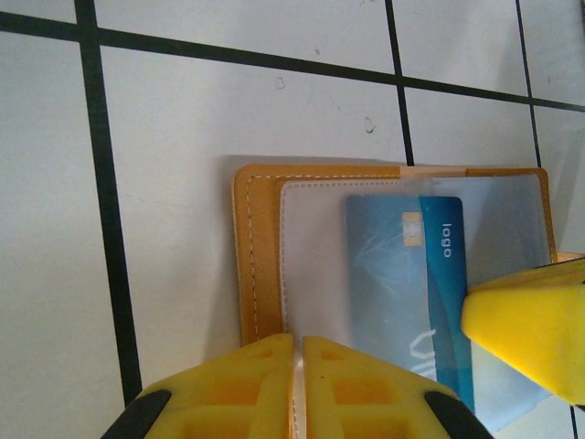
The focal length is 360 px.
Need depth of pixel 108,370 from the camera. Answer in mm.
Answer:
76
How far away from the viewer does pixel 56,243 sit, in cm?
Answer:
7.2
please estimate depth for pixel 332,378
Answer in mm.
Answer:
69
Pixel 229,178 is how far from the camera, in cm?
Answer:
9.3
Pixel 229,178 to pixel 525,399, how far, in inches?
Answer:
5.7
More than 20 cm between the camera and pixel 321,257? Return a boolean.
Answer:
False
